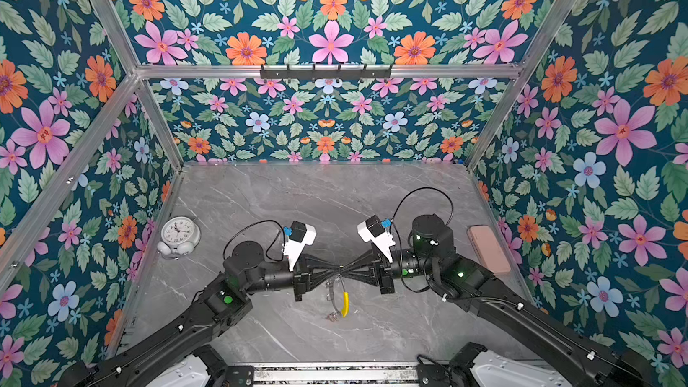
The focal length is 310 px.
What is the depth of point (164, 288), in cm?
91.8
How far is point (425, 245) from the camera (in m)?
0.570
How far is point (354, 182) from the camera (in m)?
1.179
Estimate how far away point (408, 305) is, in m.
0.881
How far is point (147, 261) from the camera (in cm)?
101.7
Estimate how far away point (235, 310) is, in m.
0.561
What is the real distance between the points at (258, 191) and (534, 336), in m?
0.893
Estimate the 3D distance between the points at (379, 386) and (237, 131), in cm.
92.5
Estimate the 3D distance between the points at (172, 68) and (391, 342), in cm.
101.7
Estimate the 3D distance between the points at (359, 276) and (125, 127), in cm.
81.3
